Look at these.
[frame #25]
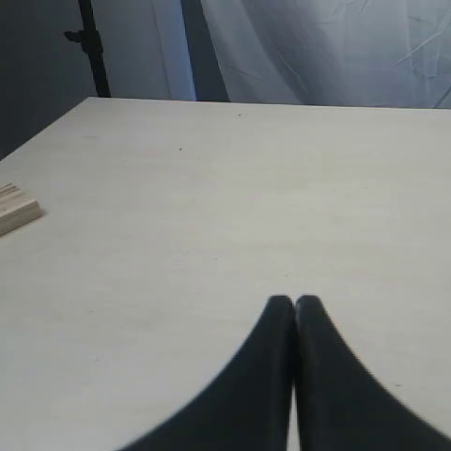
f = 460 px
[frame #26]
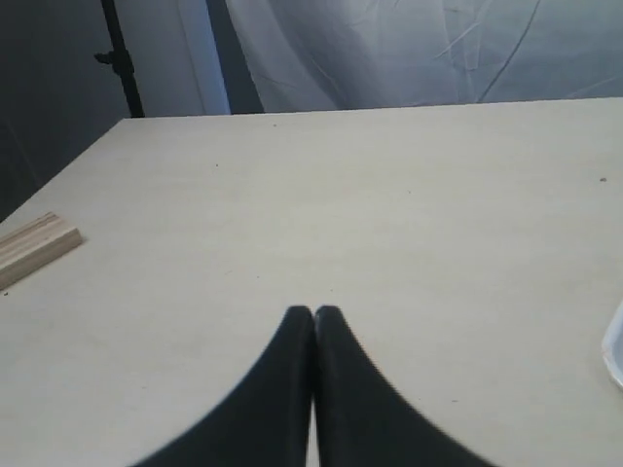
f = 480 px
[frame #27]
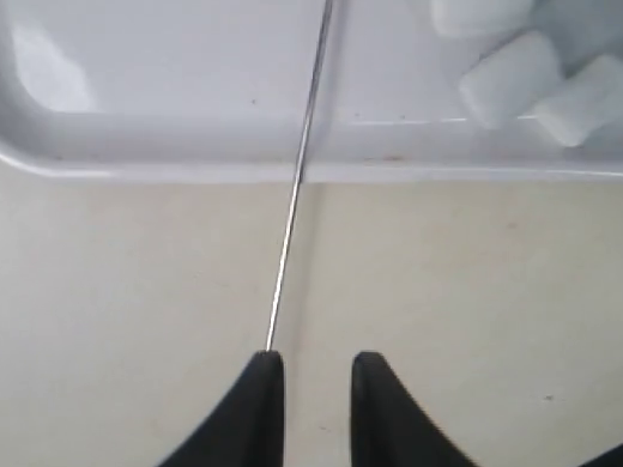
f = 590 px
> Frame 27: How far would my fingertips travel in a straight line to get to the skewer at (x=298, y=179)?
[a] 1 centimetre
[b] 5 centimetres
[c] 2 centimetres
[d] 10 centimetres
d
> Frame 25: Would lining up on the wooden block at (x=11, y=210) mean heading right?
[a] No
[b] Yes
a
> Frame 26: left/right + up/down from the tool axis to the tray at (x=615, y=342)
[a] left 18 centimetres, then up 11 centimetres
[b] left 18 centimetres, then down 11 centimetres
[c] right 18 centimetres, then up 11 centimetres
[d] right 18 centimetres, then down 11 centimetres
d
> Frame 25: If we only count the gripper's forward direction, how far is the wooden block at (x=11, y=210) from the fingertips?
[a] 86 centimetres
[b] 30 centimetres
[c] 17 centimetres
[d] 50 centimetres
b
